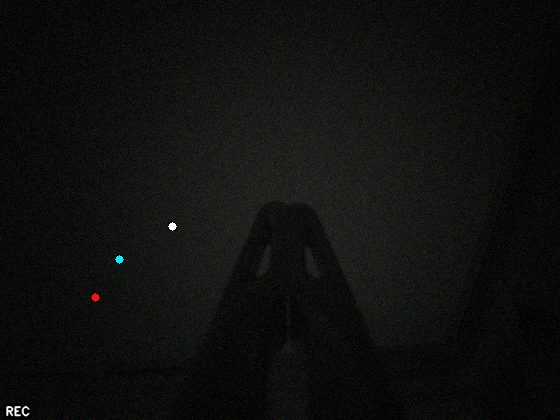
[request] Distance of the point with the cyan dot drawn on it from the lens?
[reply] 30.0 in
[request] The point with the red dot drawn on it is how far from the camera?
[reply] 31.6 in
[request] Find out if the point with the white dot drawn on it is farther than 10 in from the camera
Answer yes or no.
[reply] yes
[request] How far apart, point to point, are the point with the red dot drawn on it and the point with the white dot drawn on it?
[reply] 7.9 in
